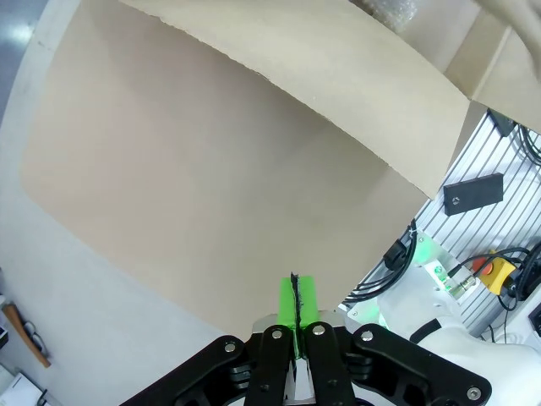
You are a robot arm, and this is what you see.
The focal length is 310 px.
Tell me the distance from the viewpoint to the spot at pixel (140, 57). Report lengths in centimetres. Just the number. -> 35.7
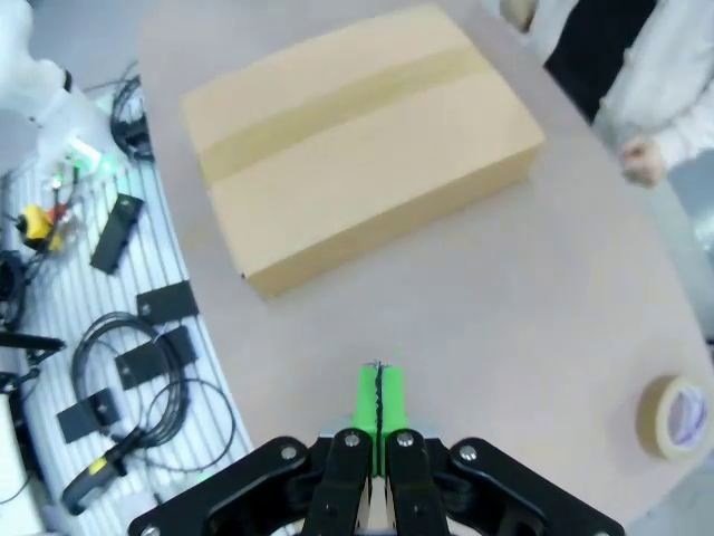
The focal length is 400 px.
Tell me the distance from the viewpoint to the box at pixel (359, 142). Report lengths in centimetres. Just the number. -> 38.7
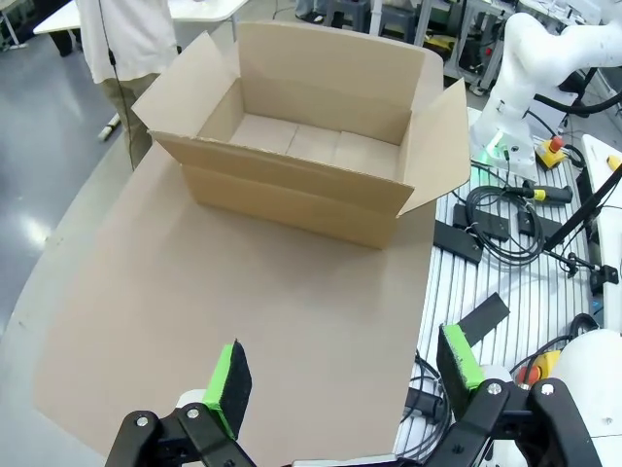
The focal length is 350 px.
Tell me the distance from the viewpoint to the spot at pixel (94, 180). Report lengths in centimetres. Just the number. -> 174.2
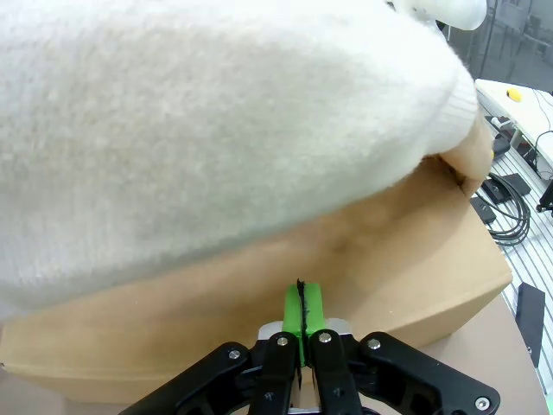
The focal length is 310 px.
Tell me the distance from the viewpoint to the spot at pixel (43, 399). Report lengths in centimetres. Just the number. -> 19.5
